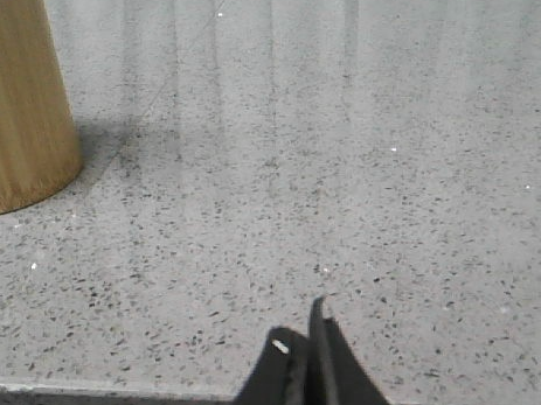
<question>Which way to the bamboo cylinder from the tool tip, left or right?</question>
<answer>Left</answer>
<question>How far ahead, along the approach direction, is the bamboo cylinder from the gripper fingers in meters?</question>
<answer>0.141 m</answer>
